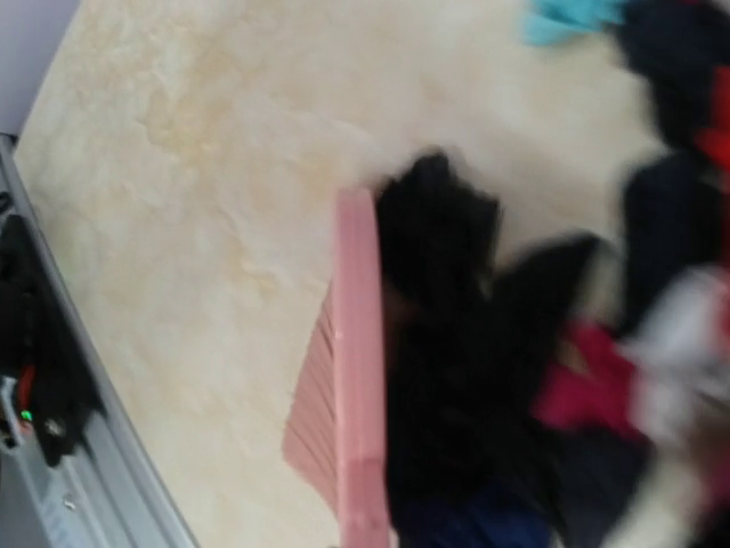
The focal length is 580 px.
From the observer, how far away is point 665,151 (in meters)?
0.153

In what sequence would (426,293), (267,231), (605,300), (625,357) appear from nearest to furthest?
(625,357) < (605,300) < (426,293) < (267,231)

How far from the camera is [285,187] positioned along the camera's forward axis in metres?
0.243

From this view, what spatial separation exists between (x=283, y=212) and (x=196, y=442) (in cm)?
11.5

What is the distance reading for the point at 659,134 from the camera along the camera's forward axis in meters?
0.143

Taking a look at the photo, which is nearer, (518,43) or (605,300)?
(605,300)

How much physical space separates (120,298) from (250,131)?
0.126 m

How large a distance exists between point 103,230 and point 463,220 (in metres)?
0.239

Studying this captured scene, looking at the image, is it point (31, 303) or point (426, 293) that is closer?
point (426, 293)

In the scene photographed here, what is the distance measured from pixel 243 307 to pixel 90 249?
0.149m

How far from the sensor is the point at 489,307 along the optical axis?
172mm

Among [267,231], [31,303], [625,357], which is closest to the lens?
[625,357]

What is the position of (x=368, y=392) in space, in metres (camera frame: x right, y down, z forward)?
(0.002, 0.025, 0.122)

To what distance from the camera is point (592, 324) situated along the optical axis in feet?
0.500

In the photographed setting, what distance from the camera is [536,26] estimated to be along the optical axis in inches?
6.59

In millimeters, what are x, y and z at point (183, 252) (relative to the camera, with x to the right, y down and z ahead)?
(-87, -11, 281)

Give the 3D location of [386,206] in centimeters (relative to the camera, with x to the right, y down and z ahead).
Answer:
(0.9, -2.3, 19.8)

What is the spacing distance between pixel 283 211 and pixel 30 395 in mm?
235

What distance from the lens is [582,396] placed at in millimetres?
149

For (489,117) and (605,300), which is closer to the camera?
(605,300)

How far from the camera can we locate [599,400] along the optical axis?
0.477ft

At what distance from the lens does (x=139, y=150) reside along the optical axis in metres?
0.318

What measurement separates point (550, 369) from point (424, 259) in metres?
0.054
